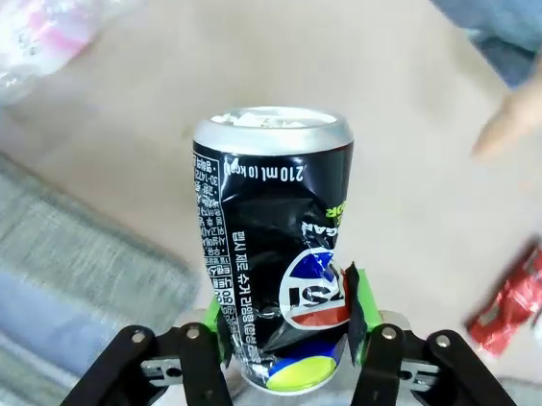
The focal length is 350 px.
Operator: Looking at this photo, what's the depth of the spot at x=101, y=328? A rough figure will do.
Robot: 269 millimeters
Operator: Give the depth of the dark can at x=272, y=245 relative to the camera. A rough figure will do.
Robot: 107 millimeters
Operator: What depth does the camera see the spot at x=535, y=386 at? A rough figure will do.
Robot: 416 millimeters
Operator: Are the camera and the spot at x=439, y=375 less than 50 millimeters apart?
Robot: no
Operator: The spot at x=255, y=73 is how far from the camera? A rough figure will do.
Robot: 205 millimeters
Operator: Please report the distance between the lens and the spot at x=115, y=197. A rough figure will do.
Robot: 229 millimeters
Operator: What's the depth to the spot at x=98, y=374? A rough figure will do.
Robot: 87 millimeters
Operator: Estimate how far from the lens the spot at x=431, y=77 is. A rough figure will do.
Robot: 214 millimeters
